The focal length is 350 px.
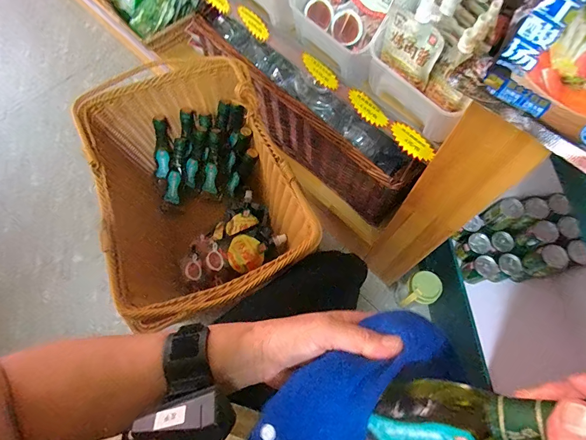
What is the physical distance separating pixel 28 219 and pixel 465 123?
1.269m

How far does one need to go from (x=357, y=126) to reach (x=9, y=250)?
3.570ft

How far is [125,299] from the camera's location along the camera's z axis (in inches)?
21.51

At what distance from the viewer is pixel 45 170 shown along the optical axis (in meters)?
1.170

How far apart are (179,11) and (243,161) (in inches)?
23.44

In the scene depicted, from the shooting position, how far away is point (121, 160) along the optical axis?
73.5 centimetres

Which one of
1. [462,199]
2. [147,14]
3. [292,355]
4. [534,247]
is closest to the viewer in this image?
[292,355]

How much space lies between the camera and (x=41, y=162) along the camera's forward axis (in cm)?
118.1

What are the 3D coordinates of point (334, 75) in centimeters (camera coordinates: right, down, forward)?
(7.5, -25.7, 62.3)

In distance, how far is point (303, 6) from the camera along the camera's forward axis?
0.608 meters

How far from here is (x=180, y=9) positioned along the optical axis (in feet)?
3.417

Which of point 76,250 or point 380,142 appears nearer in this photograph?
point 380,142

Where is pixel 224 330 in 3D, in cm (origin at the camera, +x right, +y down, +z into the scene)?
(-5.8, 9.4, 29.7)

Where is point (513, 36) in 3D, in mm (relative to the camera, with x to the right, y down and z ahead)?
(183, -152, 289)

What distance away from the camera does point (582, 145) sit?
317mm

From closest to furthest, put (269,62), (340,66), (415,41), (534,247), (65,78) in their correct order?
1. (415,41)
2. (340,66)
3. (534,247)
4. (269,62)
5. (65,78)

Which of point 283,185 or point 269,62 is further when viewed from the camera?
point 269,62

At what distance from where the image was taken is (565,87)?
0.937ft

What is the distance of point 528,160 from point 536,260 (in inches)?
17.07

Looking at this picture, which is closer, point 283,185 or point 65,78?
point 283,185

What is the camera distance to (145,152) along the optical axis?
762 mm

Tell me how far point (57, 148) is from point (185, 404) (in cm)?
124.1

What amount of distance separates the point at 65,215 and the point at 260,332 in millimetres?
1090
